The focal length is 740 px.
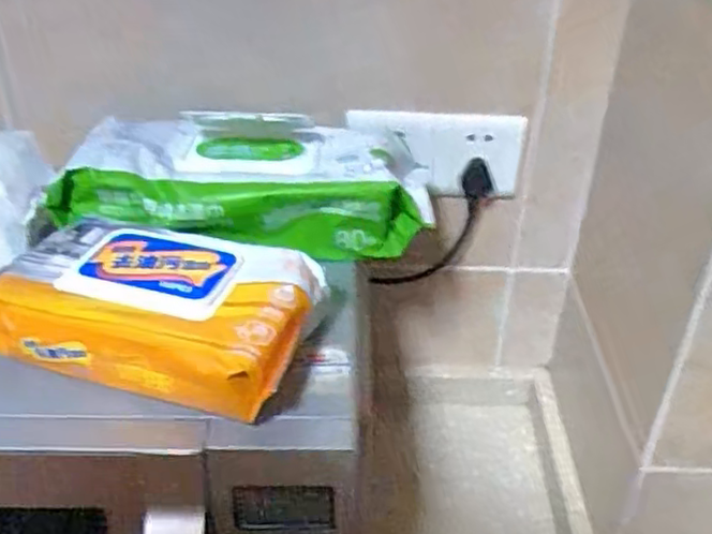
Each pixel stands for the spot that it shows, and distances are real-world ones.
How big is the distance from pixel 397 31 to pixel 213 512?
444 millimetres

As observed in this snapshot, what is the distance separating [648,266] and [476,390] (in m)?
0.240

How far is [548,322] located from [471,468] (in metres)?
0.185

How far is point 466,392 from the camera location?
0.867 meters

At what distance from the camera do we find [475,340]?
839mm

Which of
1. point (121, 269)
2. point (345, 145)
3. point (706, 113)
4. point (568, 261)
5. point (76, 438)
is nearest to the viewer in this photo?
point (76, 438)

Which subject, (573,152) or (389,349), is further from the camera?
(389,349)

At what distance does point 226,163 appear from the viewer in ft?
1.923

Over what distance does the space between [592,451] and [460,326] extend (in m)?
0.228

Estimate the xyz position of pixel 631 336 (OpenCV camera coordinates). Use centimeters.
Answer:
(31.4, 7.9, 83.4)

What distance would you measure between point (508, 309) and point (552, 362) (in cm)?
9.7

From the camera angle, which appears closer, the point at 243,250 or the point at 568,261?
the point at 243,250

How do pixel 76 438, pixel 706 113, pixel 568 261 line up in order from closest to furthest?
pixel 76 438, pixel 706 113, pixel 568 261

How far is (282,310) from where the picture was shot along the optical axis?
46.5cm

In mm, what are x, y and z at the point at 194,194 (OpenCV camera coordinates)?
(-121, -54, 559)

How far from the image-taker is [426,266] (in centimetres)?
77.7

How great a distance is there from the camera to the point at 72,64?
2.269ft

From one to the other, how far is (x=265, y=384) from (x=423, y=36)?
0.400 meters

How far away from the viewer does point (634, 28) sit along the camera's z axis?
0.665 m

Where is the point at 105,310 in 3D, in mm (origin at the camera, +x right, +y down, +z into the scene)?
(-153, 27, 459)

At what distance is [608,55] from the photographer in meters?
0.678

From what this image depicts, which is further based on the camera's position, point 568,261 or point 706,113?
point 568,261

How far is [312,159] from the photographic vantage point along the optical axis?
58.5 cm
